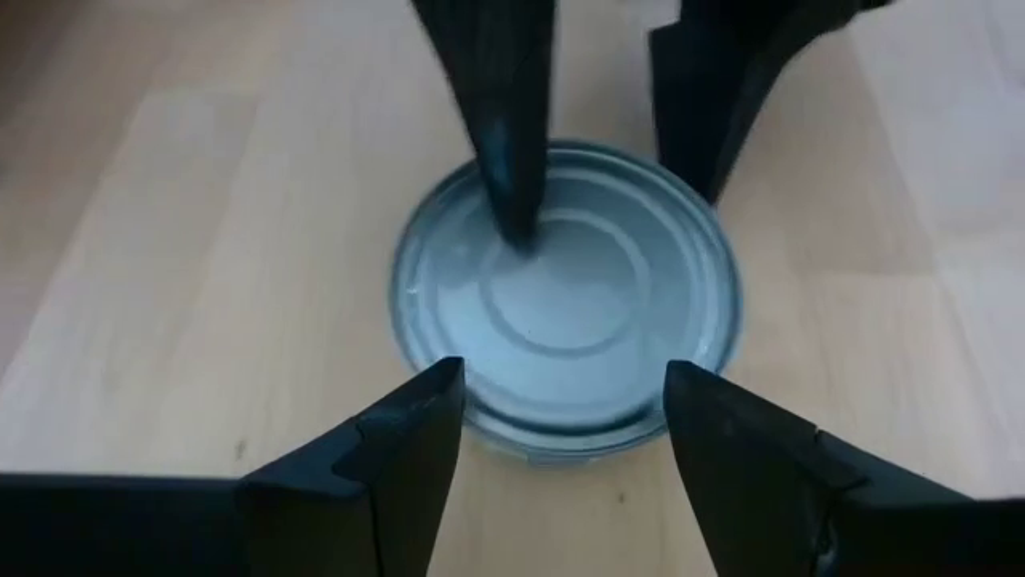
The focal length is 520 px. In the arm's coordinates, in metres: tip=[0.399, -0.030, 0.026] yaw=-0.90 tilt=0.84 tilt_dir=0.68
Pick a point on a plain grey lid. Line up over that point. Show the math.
Plain grey lid: at (569, 305)
Where the gripper would land: (562, 393)
Gap right in the image ~ 0.002 m
Gap up in the image ~ 0.022 m
Image right, in the arm's axes = (cos(yaw), sin(yaw)) = (cos(-0.90), sin(-0.90)) = (0.622, -0.783)
Image up, in the arm's axes = (-sin(yaw), cos(yaw)) = (0.783, 0.622)
Move = gap right * image right + gap up * image up = 0.002 * (0.622, -0.783) + 0.022 * (0.783, 0.622) = (0.018, 0.012) m
Goal = tip + move = (0.399, -0.030) + (0.018, 0.012) = (0.417, -0.018) m
Length of the move = sqrt(0.018**2 + 0.012**2) = 0.022 m
Already lined up (within 0.02 m)? 0.022 >= 0.02, so no
